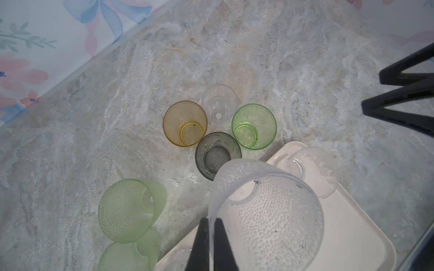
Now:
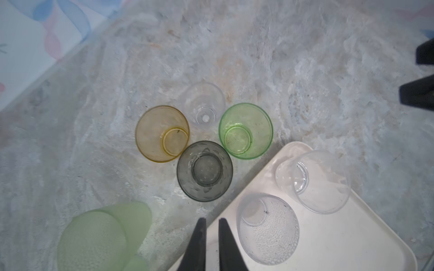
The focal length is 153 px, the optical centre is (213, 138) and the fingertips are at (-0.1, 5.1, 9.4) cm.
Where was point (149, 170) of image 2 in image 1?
[167, 156]
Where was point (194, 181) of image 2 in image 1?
[205, 168]
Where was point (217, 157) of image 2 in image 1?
[226, 150]
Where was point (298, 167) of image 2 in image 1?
[296, 164]
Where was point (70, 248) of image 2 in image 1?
[108, 208]
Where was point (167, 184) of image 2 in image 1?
[182, 170]
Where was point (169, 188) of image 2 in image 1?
[183, 173]
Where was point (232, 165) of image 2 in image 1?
[241, 155]
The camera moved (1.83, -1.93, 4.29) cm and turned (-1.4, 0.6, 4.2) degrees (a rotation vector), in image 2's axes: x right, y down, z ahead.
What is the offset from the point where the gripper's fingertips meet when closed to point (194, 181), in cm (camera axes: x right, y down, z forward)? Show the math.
Match in image 1: (205, 168)
Lens distortion: small
With the camera's turn undone = (205, 168) rotated by (1.4, -0.6, -4.2) degrees = (206, 165)
Disparity in y = 165 - 181 = -16 px
Pixels from centre = 165 - 138 = 27 px
Depth = (focal length * move down - pixels from centre * move ahead) / disparity = (153 * (-1.93) - 27 * 4.29) / (-16) = (-295.29 - 115.83) / (-16) = -411.12 / (-16) = 25.7 cm
Right of the camera ≈ -3.3 cm
Down from the camera ≈ 6.7 cm
Offset = (right, down, depth) - fingertips = (-3.3, 6.7, 25.7) - (-0.1, 5.1, 9.4) = (-3.2, 1.6, 16.3) cm
If I closed now, would that point be between the fingertips? no
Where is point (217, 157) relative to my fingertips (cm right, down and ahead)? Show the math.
Match in image 1: (226, 150)
Lens distortion: small
With the camera's turn undone = (226, 150) rotated by (1.4, -0.6, -4.2) degrees = (225, 145)
Disparity in y = 145 - 157 = -12 px
Pixels from centre = 145 - 138 = 7 px
Depth = (focal length * move down - pixels from centre * move ahead) / disparity = (153 * (-1.93) - 7 * 4.29) / (-12) = (-295.29 - 30.03) / (-12) = -325.32 / (-12) = 27.1 cm
Right of the camera ≈ 0.6 cm
Down from the camera ≈ 3.2 cm
Offset = (right, down, depth) - fingertips = (0.6, 3.2, 27.1) - (-0.1, 5.1, 9.4) = (0.7, -1.9, 17.7) cm
If I closed now, would that point be between the fingertips? no
